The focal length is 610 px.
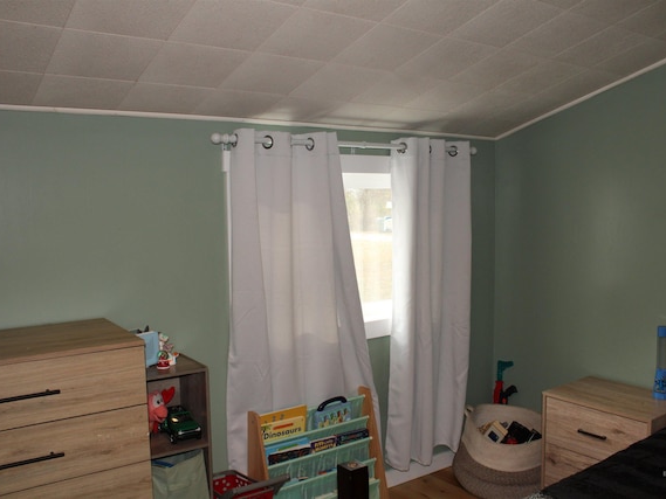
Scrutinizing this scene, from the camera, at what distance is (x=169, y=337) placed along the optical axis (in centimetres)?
266

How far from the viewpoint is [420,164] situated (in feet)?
10.7

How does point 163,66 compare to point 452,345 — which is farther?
point 452,345

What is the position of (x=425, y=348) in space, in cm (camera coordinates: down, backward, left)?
(54, -332, -50)

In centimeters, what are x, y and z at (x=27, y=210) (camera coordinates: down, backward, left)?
(-14, -233, 115)

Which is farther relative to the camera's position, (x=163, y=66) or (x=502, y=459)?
(x=502, y=459)

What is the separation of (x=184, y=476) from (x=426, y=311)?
60.9 inches

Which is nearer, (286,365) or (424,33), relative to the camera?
(424,33)

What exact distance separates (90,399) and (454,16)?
173cm

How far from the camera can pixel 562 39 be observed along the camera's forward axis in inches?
94.0

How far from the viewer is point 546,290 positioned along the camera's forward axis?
3.51 meters

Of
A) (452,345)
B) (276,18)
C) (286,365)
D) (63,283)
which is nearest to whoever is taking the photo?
(276,18)

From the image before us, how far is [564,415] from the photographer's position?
9.48 ft

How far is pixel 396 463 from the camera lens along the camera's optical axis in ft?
10.8

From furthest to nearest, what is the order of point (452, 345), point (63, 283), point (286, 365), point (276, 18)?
point (452, 345) > point (286, 365) > point (63, 283) > point (276, 18)

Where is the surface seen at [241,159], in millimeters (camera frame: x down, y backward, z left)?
(-395, -2704, 400)

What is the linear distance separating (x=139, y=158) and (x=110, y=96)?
1.03ft

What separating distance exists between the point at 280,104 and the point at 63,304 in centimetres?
120

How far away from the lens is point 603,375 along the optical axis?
3218 millimetres

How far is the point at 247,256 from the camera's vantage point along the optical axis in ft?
8.93

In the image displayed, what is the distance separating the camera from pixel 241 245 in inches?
107

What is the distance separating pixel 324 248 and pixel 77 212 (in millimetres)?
1094

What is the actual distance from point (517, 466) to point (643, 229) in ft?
4.44
